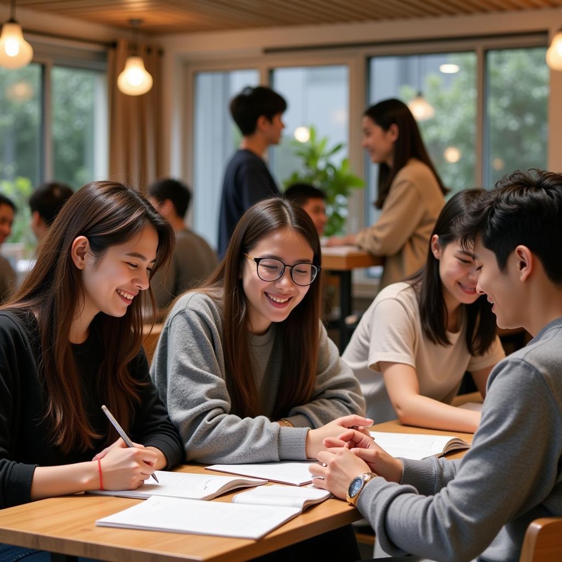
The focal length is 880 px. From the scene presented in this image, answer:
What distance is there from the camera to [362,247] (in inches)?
167

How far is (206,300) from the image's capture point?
214 centimetres

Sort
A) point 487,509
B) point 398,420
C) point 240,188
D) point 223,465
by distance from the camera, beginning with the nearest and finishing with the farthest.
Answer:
point 487,509 → point 223,465 → point 398,420 → point 240,188

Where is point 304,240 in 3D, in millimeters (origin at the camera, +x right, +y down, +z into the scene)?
(59, -101, 2166)

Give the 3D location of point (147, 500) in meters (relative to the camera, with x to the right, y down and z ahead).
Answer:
(-0.24, 0.40, 1.60)

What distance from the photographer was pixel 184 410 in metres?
2.00

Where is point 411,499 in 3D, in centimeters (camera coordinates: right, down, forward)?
(22, 37, 150)

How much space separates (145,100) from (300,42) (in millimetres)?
1351

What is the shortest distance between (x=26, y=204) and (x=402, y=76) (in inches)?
116

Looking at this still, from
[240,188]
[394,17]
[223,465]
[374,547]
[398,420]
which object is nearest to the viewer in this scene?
[223,465]

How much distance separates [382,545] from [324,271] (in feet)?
3.52

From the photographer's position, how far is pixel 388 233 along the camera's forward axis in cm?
401

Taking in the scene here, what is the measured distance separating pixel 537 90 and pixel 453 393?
3.89 m

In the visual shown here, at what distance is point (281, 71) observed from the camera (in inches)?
273

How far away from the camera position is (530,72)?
239 inches

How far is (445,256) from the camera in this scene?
2539 mm

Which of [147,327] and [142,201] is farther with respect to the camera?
[147,327]

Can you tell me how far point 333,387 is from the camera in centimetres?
227

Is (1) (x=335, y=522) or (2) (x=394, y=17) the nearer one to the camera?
(1) (x=335, y=522)

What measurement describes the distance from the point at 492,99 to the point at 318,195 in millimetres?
1967

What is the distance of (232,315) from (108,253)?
0.40 meters

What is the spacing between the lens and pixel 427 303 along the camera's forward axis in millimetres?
2580
